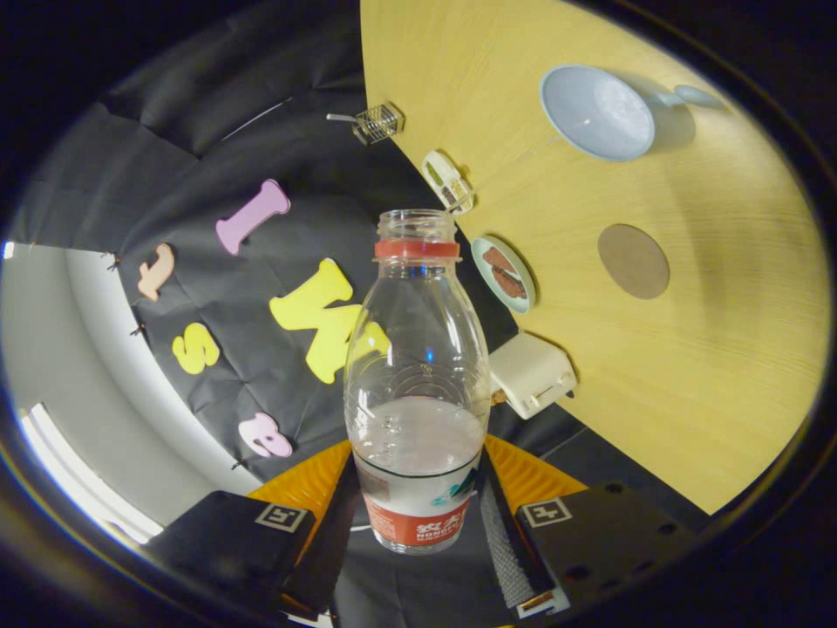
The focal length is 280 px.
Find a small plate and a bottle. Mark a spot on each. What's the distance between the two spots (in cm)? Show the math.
Small plate: at (485, 242), depth ≈ 51.7 cm
Bottle: at (415, 385), depth ≈ 9.1 cm
Gap across the image ≈ 23.7 cm
Depth gap = 51.7 − 9.1 = 42.6 cm
Total distance = √(gap across the image² + depth gap²) = √(23.7² + 42.6²) = 48.7 cm
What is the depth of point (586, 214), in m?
0.260
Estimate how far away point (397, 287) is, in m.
0.095
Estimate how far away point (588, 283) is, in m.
0.333
